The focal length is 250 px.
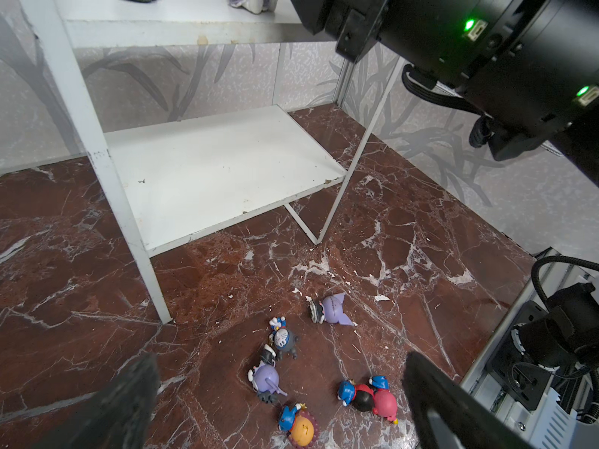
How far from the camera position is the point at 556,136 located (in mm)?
164

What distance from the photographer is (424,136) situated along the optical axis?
2.568 feet

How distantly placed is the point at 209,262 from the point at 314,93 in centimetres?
68.9

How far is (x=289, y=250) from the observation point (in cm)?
47.3

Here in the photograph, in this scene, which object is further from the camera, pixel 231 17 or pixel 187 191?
pixel 187 191

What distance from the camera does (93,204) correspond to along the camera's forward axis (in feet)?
1.422

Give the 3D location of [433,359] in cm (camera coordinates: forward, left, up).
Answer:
(41.1, -20.7, -19.7)

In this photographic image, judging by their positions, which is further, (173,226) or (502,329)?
(502,329)

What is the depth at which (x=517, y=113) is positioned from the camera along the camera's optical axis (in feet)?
0.464

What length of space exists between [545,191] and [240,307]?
0.726 meters

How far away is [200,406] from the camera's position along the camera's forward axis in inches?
11.88

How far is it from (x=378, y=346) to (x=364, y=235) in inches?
8.18

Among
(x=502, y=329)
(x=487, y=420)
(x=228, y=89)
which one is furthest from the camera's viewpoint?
(x=228, y=89)

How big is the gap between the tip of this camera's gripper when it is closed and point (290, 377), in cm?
29.2

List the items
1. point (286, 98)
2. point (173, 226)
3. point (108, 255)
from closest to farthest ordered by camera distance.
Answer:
point (173, 226), point (108, 255), point (286, 98)

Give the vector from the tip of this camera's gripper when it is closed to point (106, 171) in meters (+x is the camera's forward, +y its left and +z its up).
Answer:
(0.064, 0.120, 0.083)

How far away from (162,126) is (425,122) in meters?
0.716

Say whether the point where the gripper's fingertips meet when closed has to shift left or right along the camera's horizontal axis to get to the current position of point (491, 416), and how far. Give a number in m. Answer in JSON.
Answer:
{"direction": "right", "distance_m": 0.056}

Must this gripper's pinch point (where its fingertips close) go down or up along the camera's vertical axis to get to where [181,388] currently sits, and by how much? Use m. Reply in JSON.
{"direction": "down", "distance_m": 0.143}

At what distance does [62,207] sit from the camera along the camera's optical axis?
416 mm

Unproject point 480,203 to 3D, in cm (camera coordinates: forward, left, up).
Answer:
(73.1, -49.2, 5.4)

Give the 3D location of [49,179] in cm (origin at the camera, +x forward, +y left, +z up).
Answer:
(44.3, 47.5, 7.9)

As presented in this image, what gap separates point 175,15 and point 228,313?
0.340m

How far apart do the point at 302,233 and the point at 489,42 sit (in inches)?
15.82

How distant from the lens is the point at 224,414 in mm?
304

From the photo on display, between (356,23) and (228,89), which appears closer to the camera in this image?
(356,23)

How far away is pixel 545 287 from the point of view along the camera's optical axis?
564 millimetres
